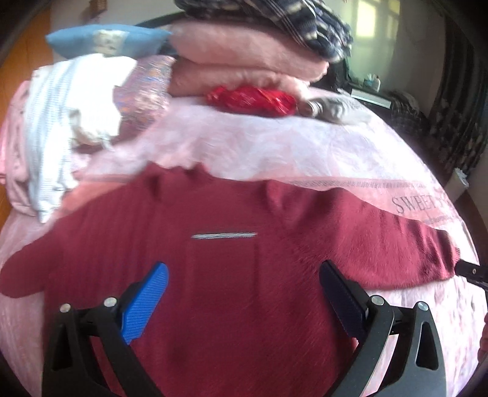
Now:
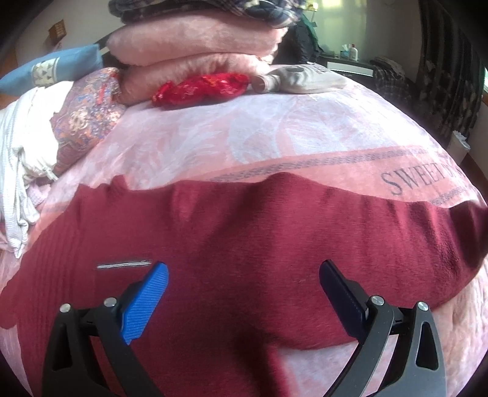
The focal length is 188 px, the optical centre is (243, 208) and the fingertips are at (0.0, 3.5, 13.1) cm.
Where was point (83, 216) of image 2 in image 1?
[163, 191]
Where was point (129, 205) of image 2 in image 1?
[222, 190]
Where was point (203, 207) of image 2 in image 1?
[291, 201]
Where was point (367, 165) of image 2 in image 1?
[383, 190]
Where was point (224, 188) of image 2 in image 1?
[302, 191]
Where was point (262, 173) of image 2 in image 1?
[322, 185]
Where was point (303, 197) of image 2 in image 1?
[351, 204]
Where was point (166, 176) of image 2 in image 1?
[246, 172]
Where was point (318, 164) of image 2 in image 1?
[354, 185]
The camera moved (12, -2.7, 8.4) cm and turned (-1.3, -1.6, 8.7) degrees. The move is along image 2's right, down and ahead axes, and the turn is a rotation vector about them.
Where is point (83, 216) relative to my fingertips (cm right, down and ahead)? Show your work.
Same point in image 1: (163, 191)
Lens distortion: too large to triangulate
Depth by eye ≈ 21.4 cm
Right of the camera ≈ -25.0 cm
Down from the camera ≈ 1.3 cm
From the fingertips = (right, down, depth) - fingertips = (-25.0, 1.3, 21.4) - (0.0, 3.5, 13.1) = (-25.0, -2.2, 8.3) cm
Would closing now pinch that exact spot? no
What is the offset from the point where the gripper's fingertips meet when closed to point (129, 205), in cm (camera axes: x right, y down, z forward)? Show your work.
Same point in image 1: (222, 190)
Lens distortion: too large to triangulate
Depth by eye ≈ 21.5 cm
Right of the camera ≈ -15.0 cm
Down from the camera ≈ -0.3 cm
From the fingertips = (right, down, depth) - fingertips = (-15.0, -0.3, 21.5) - (0.0, 3.5, 13.1) = (-15.0, -3.8, 8.4) cm
Would closing now pinch that exact spot? no
